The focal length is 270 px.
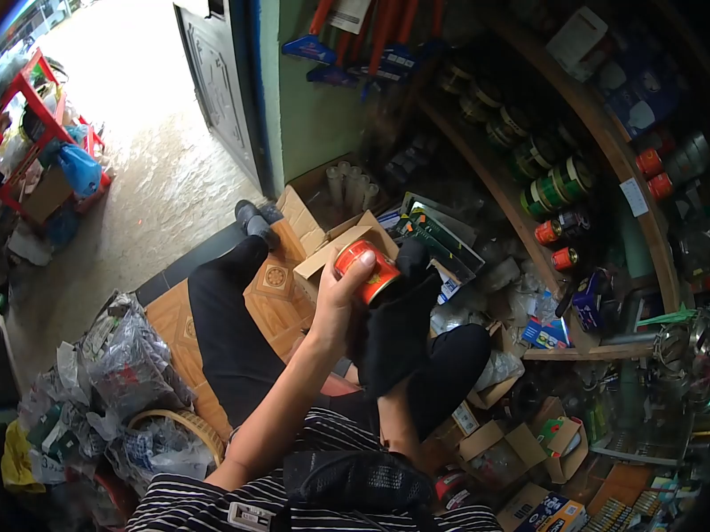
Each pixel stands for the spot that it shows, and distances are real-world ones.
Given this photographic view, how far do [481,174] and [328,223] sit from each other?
0.67 meters

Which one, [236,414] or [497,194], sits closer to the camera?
[236,414]

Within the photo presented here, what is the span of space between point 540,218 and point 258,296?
3.271ft

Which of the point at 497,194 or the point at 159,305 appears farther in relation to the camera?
the point at 159,305

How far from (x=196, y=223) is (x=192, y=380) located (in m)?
0.68

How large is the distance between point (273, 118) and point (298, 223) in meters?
0.40

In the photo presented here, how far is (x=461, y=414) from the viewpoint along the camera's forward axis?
87.6 cm

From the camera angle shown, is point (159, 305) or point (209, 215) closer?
point (159, 305)

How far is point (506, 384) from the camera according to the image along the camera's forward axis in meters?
0.89

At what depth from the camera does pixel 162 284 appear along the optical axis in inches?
36.30

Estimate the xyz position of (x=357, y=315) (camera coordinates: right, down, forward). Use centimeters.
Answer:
(0.3, 5.9, 32.5)

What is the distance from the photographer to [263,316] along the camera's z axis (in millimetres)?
982

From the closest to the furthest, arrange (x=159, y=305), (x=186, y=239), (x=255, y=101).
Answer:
(x=255, y=101), (x=159, y=305), (x=186, y=239)

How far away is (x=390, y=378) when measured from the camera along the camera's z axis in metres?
0.31

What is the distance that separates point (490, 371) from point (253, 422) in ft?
3.14

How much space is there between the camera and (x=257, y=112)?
0.63m

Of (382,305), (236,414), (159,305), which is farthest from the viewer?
(159,305)

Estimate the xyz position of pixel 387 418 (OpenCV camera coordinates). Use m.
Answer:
(0.047, 0.211, 0.335)

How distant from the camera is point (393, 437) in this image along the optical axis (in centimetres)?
33.1

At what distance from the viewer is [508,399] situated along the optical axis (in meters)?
0.91

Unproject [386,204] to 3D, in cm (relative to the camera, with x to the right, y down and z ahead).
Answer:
(11.7, -22.7, 98.6)

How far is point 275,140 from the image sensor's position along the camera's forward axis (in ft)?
2.24

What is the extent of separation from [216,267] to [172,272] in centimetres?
57.3
